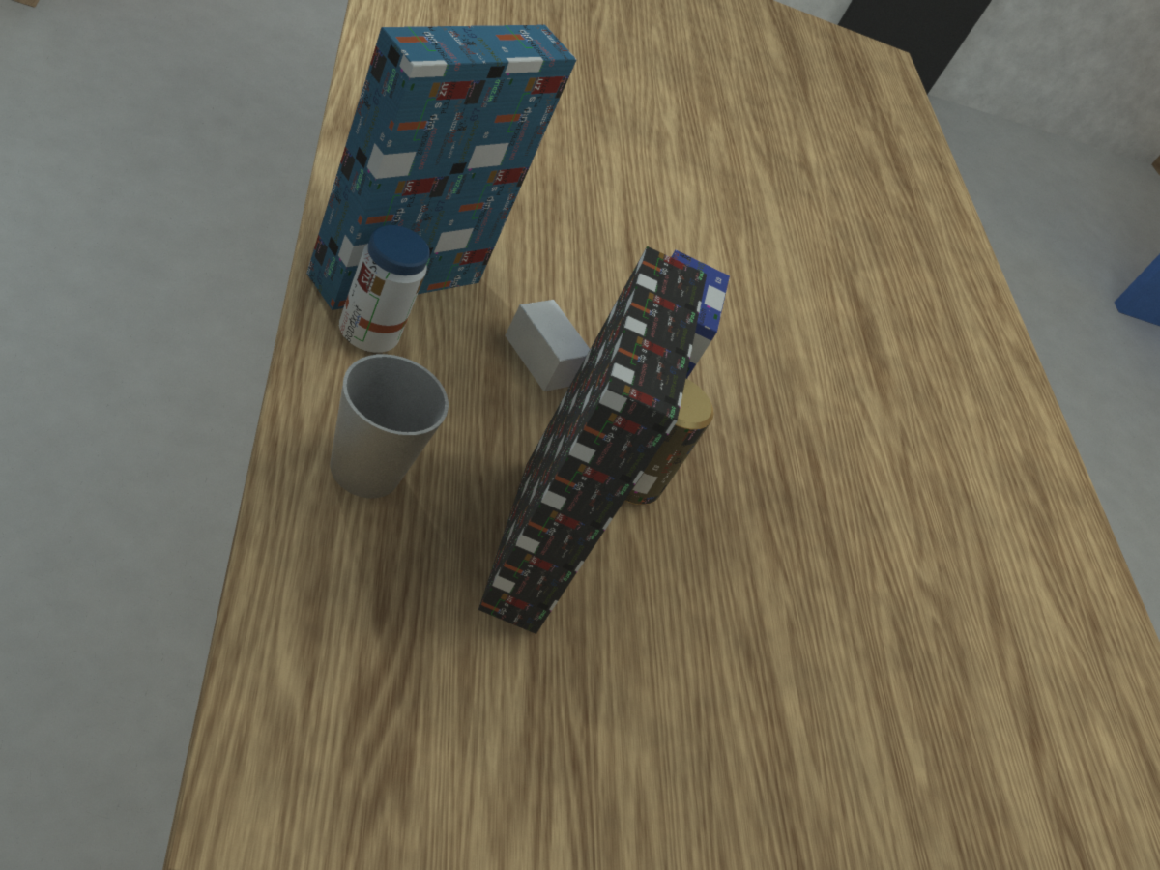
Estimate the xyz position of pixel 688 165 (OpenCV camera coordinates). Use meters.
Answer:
(0.148, -0.367, 1.630)

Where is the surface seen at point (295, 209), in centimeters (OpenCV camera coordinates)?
(-55.8, -44.2, 234.3)

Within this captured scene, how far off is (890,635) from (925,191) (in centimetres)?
92.2

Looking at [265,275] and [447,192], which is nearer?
[447,192]

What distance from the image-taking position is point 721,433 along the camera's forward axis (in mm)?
1282

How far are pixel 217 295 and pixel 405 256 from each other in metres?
1.135

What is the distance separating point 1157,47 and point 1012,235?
1.044 metres

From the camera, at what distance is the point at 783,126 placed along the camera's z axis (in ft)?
5.970

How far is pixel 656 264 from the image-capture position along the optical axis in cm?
94.0

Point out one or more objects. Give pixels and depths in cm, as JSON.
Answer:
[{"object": "box", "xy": [547, 343], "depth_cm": 119.5}]

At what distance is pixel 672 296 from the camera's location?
3.017 feet

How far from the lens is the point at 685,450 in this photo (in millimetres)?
1108

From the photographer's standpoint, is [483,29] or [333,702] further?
[483,29]

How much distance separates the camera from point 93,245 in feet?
6.804

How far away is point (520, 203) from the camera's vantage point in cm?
141.9

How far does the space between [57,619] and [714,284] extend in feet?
3.334

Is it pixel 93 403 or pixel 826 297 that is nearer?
pixel 826 297

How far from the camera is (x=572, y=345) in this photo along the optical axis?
3.961 feet
